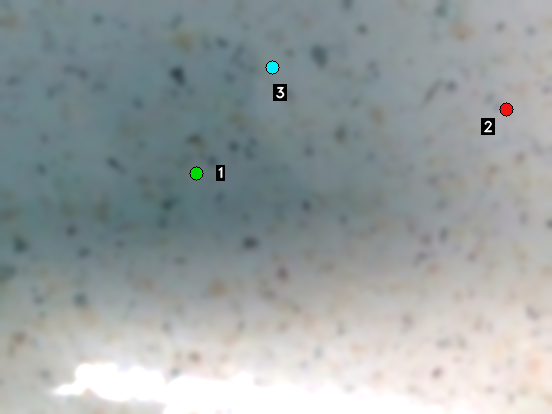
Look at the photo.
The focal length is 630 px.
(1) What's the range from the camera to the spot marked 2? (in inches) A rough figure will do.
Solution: 5 inches
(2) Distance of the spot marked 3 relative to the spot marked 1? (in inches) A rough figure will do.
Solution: 1 inch
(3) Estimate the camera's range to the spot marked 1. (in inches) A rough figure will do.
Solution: 5 inches
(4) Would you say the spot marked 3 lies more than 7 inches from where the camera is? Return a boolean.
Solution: false
